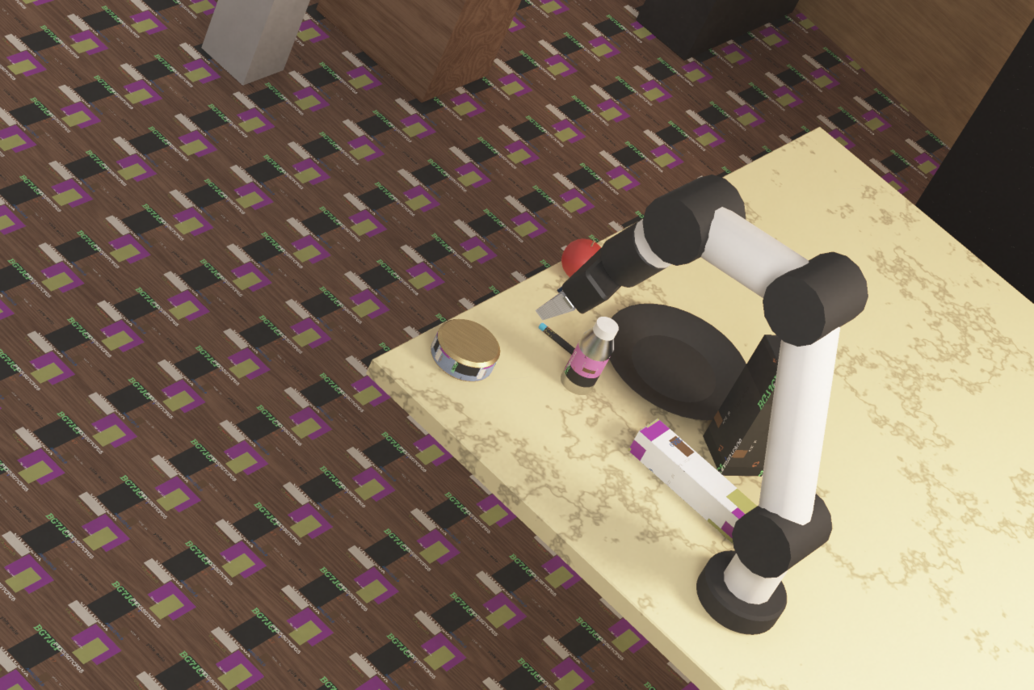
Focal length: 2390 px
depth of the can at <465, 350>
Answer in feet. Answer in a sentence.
The camera is 9.9ft from the can at <465, 350>.
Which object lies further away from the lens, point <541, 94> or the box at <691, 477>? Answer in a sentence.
I think point <541, 94>.
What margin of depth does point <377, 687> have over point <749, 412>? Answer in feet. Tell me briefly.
Just about 2.3ft.
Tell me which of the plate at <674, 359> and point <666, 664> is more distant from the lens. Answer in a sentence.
Point <666, 664> is more distant.
